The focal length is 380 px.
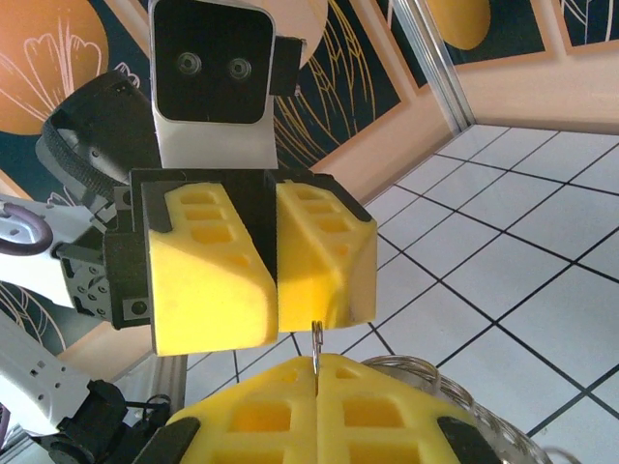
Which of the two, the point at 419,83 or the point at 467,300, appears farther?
the point at 419,83

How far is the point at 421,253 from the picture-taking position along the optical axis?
533mm

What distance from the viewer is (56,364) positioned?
17.01 inches

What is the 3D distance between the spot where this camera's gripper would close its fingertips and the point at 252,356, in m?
0.509

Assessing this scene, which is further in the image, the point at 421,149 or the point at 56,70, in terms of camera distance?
the point at 421,149

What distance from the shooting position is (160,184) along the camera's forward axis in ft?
0.415

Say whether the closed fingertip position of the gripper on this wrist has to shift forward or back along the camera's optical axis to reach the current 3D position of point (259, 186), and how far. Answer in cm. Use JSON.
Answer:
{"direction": "forward", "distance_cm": 6.6}

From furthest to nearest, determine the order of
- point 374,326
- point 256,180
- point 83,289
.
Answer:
point 374,326 > point 83,289 > point 256,180

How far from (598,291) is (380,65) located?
55.9 centimetres

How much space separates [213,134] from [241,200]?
2.9cm

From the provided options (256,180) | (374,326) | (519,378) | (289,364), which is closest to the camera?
(289,364)

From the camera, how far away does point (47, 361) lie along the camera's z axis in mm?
424

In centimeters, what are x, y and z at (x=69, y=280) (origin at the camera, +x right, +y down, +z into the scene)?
(-16.1, 3.0, 25.4)

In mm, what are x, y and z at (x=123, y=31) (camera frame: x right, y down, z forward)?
(-301, -332, 613)

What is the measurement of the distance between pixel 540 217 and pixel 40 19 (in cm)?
76.7

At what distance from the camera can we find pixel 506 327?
368 mm

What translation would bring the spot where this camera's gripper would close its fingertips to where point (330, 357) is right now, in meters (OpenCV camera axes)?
(0.003, -0.006, -0.005)

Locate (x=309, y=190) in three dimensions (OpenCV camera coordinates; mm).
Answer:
(0, -16, 140)

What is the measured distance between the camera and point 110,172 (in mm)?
205

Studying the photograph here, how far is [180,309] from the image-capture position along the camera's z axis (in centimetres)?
9.4

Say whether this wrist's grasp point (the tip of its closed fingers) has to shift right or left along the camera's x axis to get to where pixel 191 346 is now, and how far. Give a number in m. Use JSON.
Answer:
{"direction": "left", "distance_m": 0.032}

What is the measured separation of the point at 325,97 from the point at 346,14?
5.79 inches

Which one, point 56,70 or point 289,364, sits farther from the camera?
point 56,70

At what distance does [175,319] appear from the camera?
9.5cm

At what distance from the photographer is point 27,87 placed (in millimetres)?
604

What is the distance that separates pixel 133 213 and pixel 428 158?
0.690 meters
